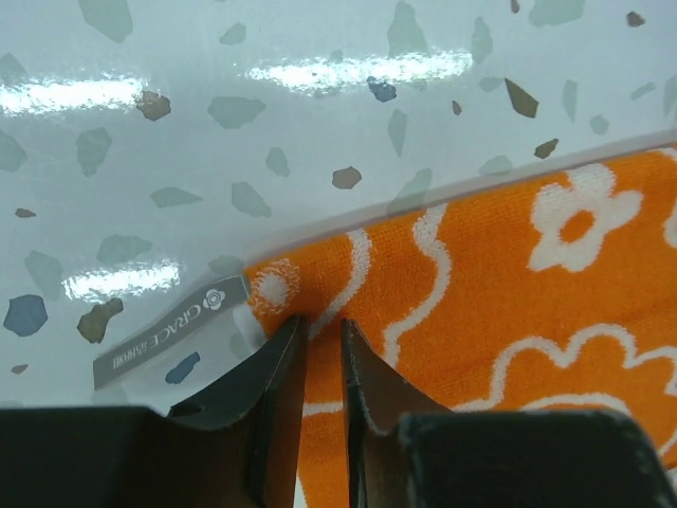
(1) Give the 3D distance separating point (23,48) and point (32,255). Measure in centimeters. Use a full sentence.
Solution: The distance from point (23,48) to point (32,255) is 6.1 centimeters.
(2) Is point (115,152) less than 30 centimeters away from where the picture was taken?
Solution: Yes.
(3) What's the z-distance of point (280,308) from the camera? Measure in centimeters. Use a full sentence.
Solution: In camera coordinates, point (280,308) has a depth of 14.2 centimeters.
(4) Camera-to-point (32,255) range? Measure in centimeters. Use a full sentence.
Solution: In this image, the depth of point (32,255) is roughly 13.1 centimeters.
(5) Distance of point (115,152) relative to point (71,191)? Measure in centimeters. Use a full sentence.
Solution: A string stretched from point (71,191) to point (115,152) would measure 1.8 centimeters.
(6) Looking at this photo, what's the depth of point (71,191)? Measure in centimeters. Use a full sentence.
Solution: Point (71,191) appears at a camera distance of 12.7 centimeters.
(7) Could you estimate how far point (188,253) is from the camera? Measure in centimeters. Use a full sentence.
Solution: The camera's distance to point (188,253) comes out to 14.1 centimeters.
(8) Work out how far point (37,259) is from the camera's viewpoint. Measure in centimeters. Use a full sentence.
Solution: The camera's distance to point (37,259) comes out to 13.1 centimeters.
